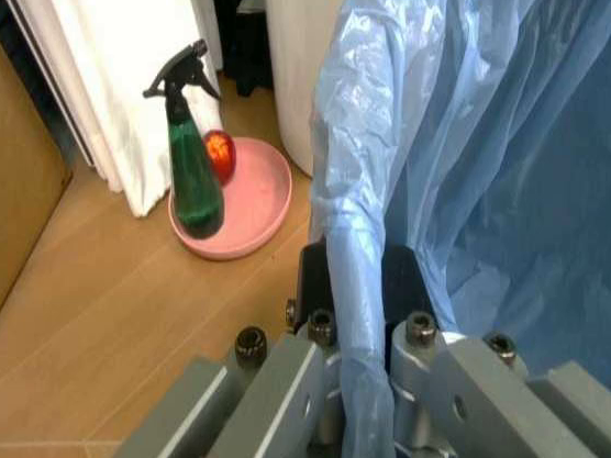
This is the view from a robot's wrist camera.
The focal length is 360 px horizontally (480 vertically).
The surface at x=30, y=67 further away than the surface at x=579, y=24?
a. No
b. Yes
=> b
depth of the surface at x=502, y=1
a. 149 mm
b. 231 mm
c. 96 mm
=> a
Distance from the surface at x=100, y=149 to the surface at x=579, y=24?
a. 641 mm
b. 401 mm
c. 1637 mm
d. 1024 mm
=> a
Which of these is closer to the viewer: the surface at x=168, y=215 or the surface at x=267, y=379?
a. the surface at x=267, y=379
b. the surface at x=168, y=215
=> a
